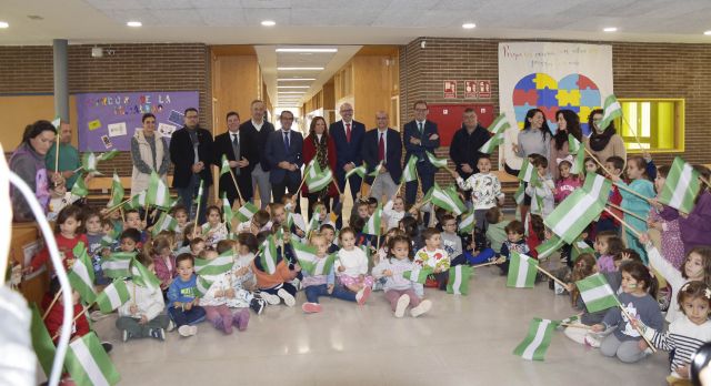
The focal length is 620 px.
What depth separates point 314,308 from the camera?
4.93 meters

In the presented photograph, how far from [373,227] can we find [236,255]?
4.72 ft

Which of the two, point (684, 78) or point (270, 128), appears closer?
point (270, 128)

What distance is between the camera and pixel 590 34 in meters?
10.7

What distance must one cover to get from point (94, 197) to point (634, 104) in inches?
401

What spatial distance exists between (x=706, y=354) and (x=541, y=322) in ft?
9.44

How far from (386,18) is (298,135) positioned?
2.15 m

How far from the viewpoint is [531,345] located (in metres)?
3.84

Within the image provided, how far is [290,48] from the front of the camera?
39.5ft

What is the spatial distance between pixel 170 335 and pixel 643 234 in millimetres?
3372

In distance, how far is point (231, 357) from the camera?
13.0 ft

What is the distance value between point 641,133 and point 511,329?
9.78 meters

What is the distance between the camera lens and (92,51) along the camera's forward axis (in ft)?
34.8

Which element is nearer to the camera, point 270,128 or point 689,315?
point 689,315

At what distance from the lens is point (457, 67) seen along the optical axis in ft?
35.9

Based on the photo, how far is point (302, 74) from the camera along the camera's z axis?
1798 cm

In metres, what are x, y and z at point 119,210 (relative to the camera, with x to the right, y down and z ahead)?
(-2.60, 0.19, 6.82)

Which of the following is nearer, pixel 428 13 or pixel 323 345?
pixel 323 345

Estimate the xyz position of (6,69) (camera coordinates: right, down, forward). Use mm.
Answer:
(-6252, -2216, 11094)

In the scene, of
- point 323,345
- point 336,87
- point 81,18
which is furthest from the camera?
point 336,87

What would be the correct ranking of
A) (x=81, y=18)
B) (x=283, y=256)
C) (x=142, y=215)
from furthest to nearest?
(x=81, y=18)
(x=142, y=215)
(x=283, y=256)

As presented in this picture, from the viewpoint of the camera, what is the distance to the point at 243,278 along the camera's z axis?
17.2 feet

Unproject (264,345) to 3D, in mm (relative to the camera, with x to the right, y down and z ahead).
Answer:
(-611, 1031, 4184)
